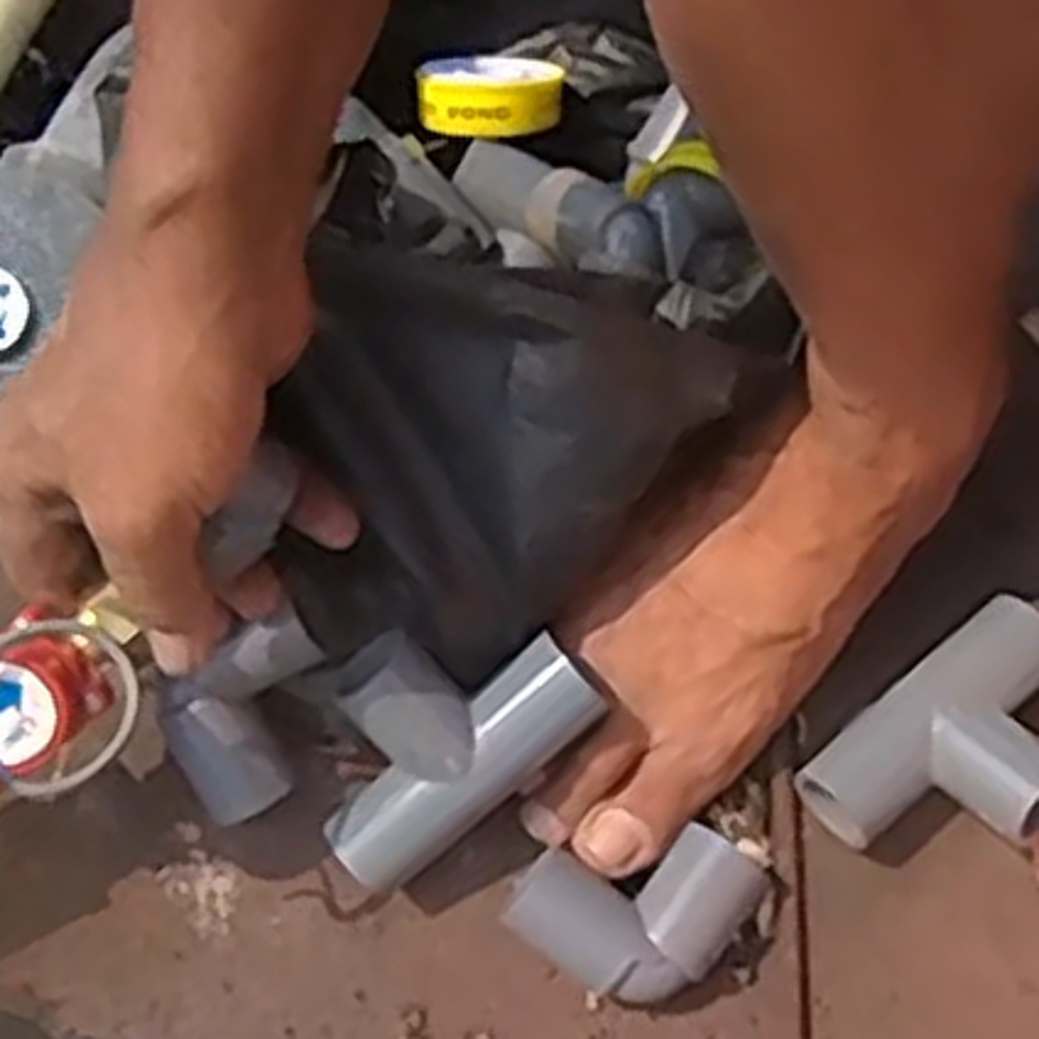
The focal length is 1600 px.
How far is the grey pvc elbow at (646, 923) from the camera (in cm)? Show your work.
Edge pixels: (504, 911), (757, 911)
Actual size ≈ 8.7 cm
Size in pixels = 757 − 504 = 253 px
Distance = focal length × actual size / size in pixels = 1600 × 8.7 / 253 = 55.0 cm
